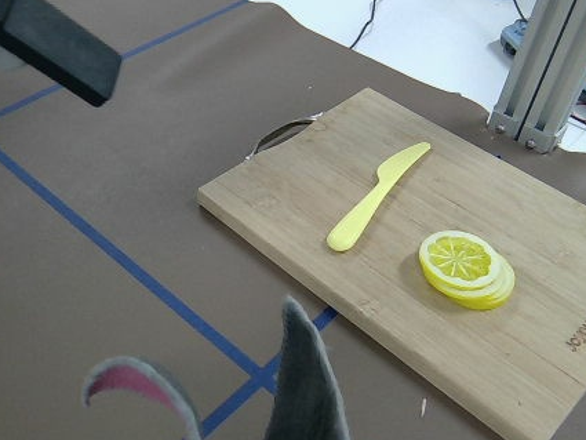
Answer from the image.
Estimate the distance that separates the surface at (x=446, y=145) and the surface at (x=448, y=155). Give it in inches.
~0.6 inches
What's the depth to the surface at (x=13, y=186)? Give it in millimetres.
~557 millimetres
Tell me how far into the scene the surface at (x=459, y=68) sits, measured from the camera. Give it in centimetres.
~95.2 centimetres
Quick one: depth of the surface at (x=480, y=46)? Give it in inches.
~39.5 inches
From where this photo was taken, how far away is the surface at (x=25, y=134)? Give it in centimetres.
~61.1 centimetres
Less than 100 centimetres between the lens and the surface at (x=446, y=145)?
yes
